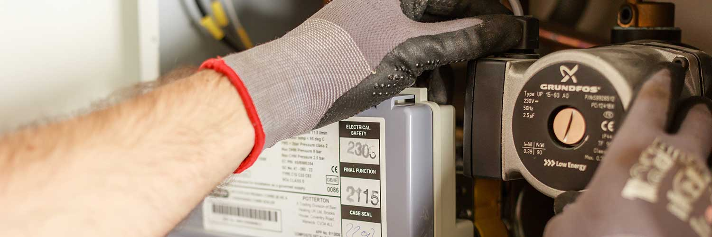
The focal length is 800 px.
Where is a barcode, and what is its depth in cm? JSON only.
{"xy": [246, 212], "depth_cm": 67.3}
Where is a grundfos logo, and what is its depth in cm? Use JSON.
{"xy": [569, 77], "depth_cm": 51.0}
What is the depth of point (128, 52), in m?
0.71
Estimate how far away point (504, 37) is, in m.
0.58
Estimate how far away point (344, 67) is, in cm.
53.2
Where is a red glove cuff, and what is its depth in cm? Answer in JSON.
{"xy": [248, 108], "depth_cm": 50.7}
